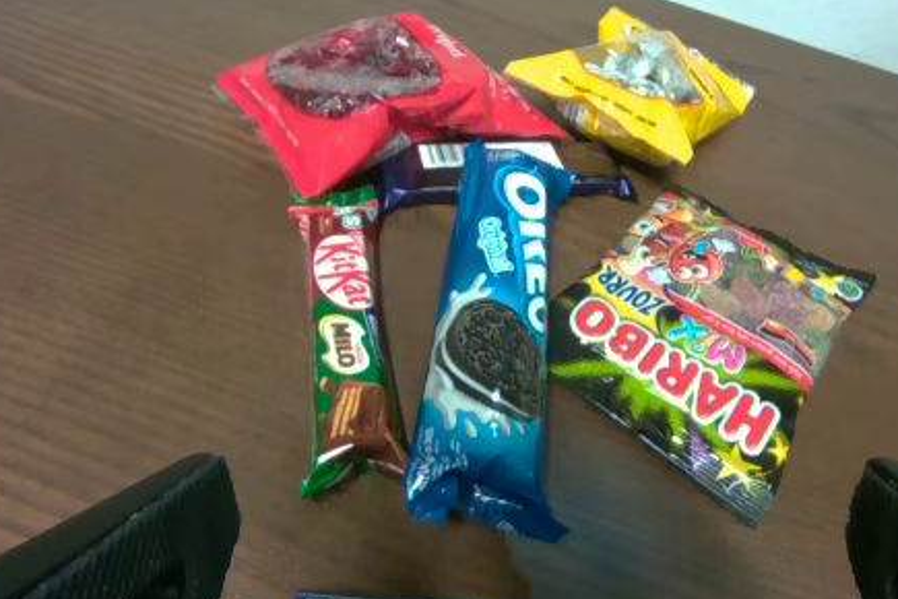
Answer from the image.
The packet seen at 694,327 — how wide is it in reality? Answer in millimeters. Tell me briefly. Approximately 112 millimetres.
